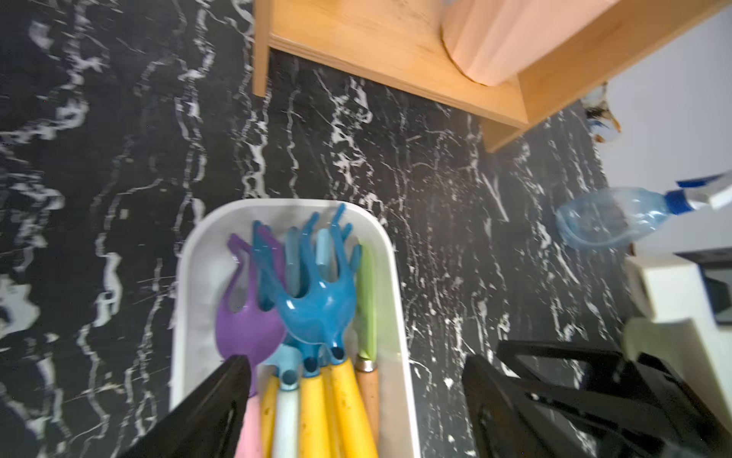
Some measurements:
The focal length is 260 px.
Measure how far the yellow handle @ (354, 423) is from the gripper's fingertips. It's 130 mm.
